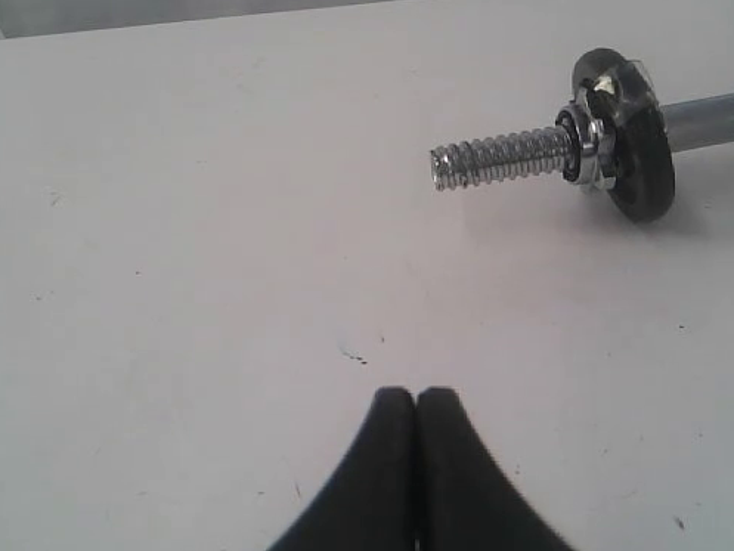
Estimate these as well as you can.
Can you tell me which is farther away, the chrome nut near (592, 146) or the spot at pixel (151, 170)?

the spot at pixel (151, 170)

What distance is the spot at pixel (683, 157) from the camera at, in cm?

about 42.5 cm

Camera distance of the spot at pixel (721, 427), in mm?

about 278 mm

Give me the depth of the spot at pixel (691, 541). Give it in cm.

about 24.5 cm

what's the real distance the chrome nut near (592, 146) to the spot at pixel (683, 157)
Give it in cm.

about 11.1 cm

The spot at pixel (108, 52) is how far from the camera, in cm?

about 66.3 cm

